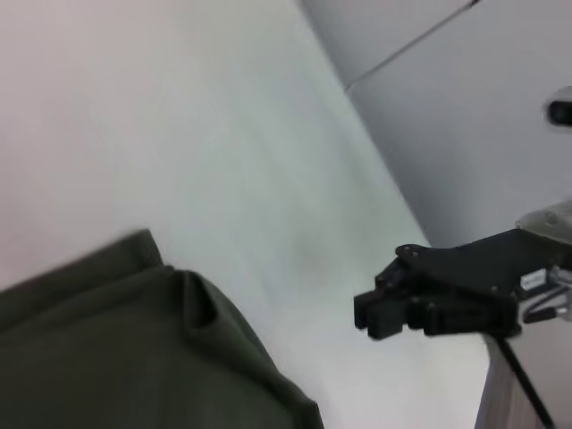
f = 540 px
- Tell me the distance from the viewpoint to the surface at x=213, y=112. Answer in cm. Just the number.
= 44.5
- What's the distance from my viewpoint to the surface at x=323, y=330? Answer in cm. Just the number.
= 43.9
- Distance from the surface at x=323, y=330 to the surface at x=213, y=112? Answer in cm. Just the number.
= 19.8
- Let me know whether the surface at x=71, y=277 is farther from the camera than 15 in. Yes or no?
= No
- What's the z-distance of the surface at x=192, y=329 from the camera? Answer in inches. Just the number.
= 12.5
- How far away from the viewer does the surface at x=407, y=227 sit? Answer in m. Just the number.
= 0.654
